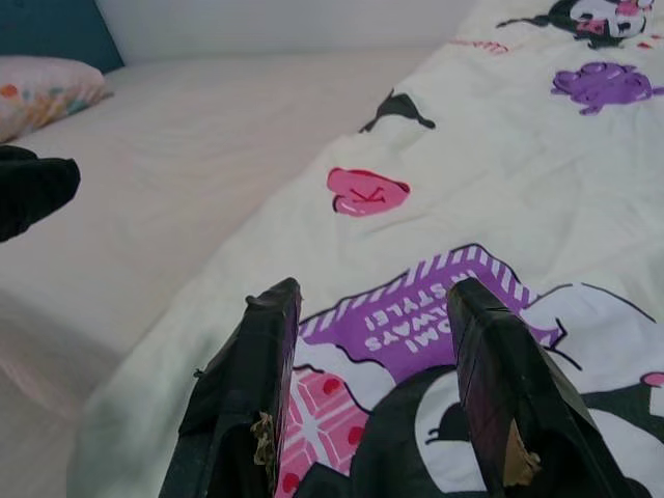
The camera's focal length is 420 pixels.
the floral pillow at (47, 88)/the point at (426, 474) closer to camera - The point at (426, 474)
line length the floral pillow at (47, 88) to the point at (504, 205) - 110 centimetres
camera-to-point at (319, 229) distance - 32 centimetres
